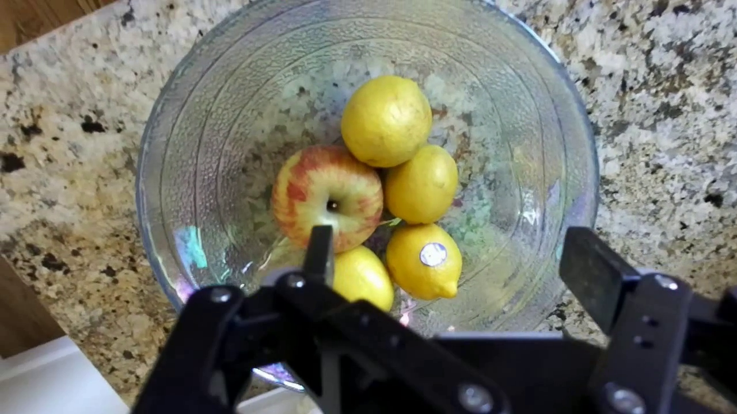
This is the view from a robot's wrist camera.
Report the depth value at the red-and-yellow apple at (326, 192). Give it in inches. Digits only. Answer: 11.4
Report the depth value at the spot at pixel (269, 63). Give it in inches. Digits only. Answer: 11.1
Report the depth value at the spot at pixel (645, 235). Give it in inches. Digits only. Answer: 15.7
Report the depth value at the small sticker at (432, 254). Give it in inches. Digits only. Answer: 12.6
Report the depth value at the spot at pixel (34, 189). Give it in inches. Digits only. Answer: 14.1
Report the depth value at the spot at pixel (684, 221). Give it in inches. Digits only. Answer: 15.6
